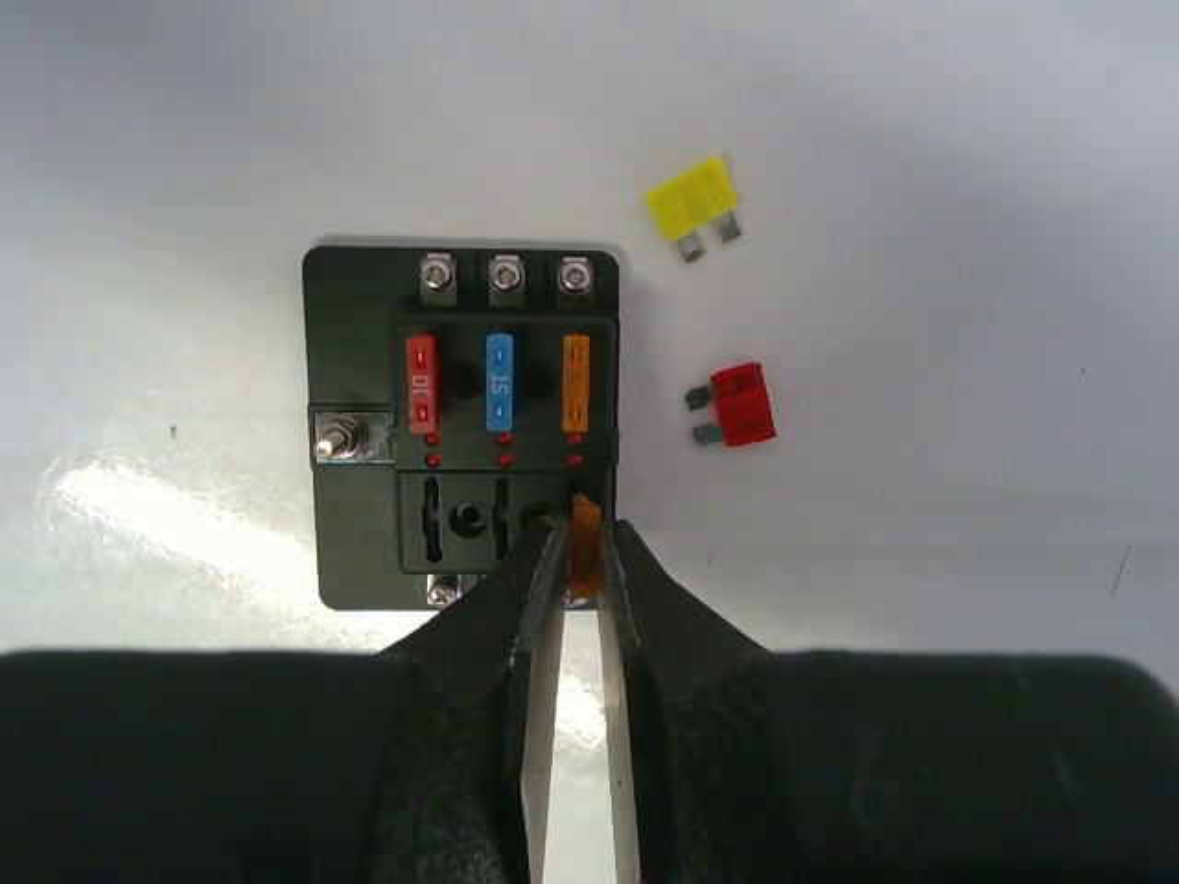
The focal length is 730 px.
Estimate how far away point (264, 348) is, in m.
0.168
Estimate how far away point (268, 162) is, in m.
0.161
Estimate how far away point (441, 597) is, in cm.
16.6
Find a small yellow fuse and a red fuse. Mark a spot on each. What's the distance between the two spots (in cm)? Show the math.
Small yellow fuse: at (697, 197), depth ≈ 16.6 cm
Red fuse: at (734, 391), depth ≈ 17.4 cm
Gap across the image ≈ 4.5 cm
Depth gap = 17.4 − 16.6 = 0.8 cm
Straight-line distance = √(gap across the image² + depth gap²) = √(4.5² + 0.8²) = 4.6 cm
